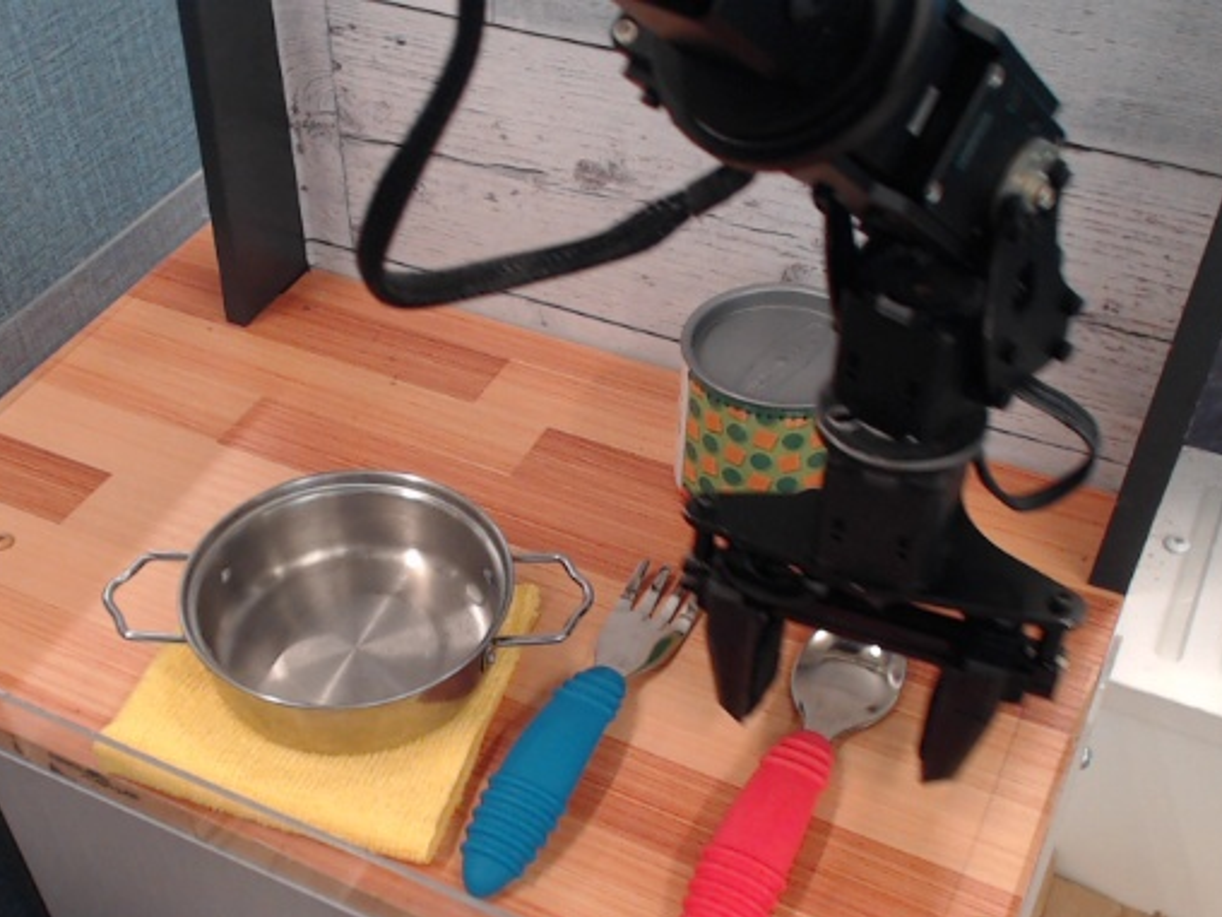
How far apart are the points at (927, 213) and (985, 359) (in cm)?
5.7
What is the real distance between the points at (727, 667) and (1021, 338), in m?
0.129
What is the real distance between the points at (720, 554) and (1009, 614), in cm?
8.0
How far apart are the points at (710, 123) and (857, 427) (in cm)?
12.0
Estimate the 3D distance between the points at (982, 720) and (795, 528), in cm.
6.9
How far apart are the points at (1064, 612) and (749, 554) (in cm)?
8.1
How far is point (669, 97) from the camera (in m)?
0.264
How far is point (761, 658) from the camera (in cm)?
41.4
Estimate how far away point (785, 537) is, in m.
0.382
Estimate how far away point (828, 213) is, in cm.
31.8
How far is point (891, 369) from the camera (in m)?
0.327
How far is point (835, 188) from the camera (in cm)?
27.0
